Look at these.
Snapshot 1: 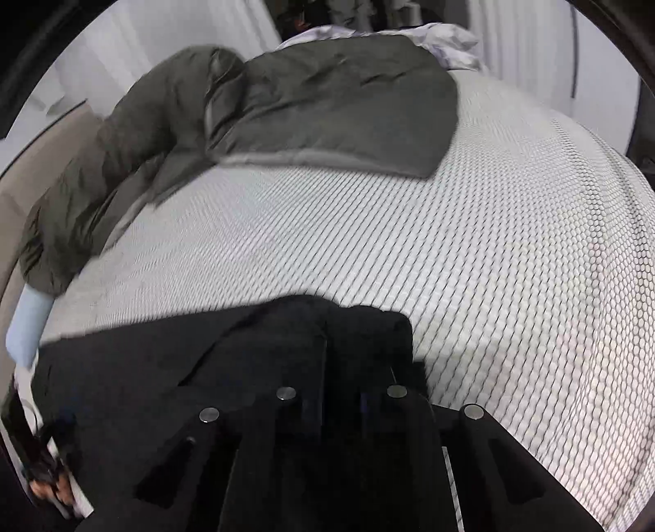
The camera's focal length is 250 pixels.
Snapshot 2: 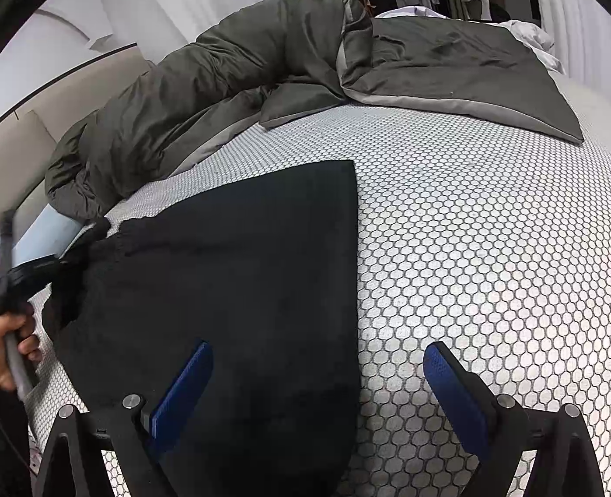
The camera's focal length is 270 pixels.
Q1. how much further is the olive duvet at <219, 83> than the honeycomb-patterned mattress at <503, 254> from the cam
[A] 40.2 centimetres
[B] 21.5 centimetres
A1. A

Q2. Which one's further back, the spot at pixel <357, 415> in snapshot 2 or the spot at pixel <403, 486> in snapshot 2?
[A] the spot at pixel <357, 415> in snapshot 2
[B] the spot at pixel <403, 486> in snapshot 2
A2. A

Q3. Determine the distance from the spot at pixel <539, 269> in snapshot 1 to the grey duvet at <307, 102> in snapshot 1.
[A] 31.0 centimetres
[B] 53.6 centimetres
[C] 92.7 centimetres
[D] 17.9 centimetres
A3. B

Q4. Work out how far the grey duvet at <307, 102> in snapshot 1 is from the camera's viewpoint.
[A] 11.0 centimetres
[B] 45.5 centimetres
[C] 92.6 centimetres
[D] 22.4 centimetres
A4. B

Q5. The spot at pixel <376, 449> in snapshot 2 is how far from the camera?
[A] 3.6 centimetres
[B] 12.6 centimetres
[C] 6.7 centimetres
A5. B

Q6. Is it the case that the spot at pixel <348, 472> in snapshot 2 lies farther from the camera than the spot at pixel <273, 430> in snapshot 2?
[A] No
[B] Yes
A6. A

